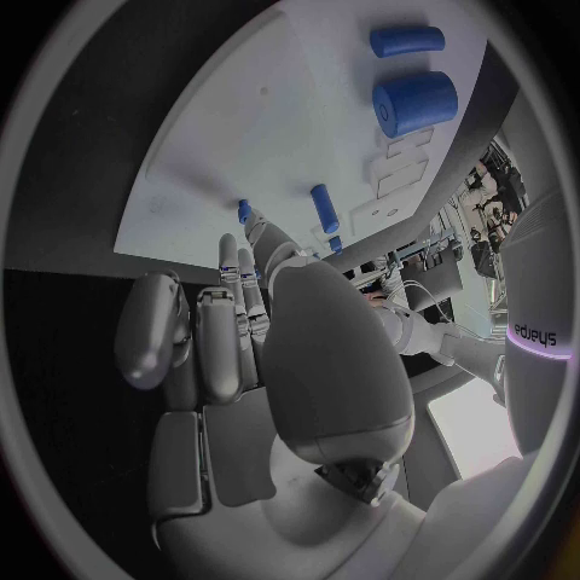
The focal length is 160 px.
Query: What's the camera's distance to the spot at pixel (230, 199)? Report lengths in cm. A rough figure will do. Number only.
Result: 14
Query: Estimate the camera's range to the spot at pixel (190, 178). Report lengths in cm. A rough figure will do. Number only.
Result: 10
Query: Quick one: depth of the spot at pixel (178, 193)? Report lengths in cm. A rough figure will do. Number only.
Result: 11
